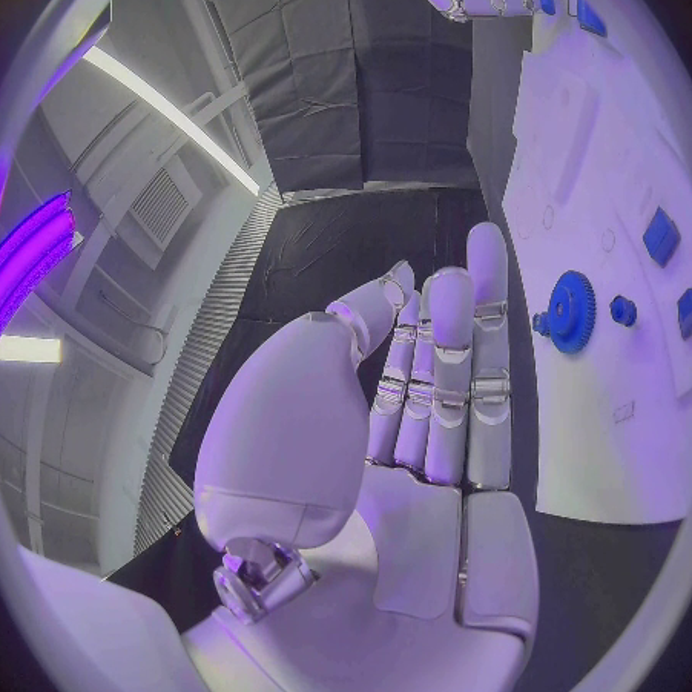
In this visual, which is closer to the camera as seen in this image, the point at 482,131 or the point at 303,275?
the point at 482,131

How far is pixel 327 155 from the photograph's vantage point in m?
1.063

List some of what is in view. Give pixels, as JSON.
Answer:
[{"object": "gear", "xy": [570, 313]}]

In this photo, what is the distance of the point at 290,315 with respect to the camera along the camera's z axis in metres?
1.077

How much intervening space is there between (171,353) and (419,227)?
6.605 ft

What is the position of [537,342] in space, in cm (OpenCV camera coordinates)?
(22.3, -0.2, 18.2)

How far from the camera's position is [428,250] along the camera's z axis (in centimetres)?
88.9

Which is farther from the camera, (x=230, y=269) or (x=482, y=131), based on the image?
(x=230, y=269)

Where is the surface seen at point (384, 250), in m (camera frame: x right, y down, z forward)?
(0.189, -0.379, 0.987)

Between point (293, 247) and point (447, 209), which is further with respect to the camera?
point (293, 247)

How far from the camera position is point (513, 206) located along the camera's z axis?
229 mm

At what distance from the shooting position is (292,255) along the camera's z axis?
4.168 ft

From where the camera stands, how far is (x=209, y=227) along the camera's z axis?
1917 millimetres

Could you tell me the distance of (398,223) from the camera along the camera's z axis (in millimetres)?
1016

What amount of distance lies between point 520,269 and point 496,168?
0.190m

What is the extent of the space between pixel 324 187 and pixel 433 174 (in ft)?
2.302

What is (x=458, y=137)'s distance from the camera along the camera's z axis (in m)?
0.770

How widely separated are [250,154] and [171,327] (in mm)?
2461
